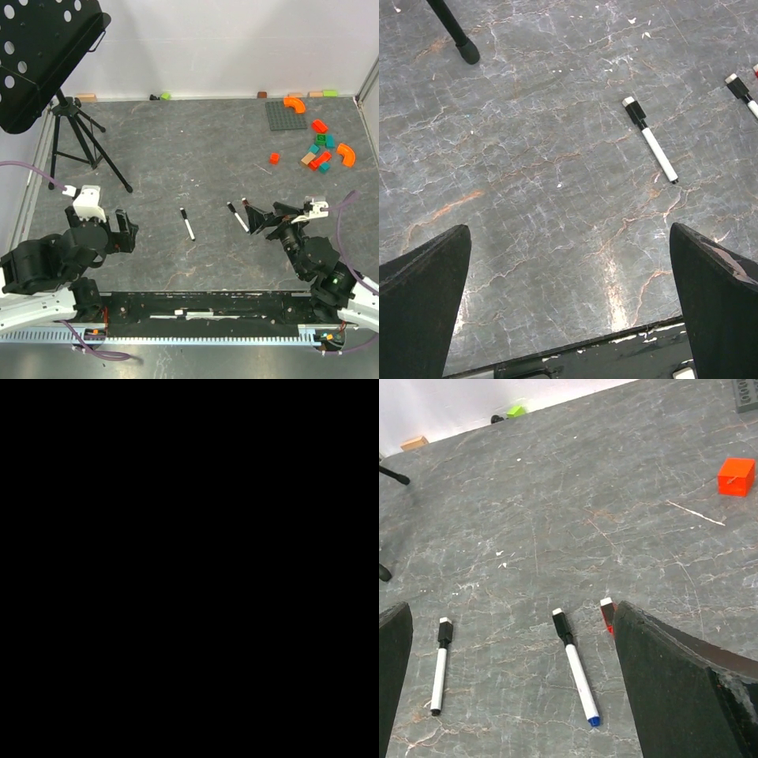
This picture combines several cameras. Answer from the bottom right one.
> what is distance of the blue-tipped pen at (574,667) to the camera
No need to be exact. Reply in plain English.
The camera sees the blue-tipped pen at (574,667) at a depth of 300 mm.
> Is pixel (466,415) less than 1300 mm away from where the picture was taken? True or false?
true
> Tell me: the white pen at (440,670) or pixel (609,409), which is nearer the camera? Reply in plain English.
Of the two, the white pen at (440,670) and pixel (609,409), the one nearest the camera is the white pen at (440,670).
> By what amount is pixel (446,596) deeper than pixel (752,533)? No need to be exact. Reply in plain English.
Along the optical axis, pixel (446,596) is offset behind pixel (752,533) by 91 mm.
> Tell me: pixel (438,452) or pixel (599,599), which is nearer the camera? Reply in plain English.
Looking at pixel (438,452) and pixel (599,599), what sits nearer the lens is pixel (599,599).
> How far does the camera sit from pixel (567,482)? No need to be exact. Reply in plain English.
Pixel (567,482) sits 473 mm from the camera.
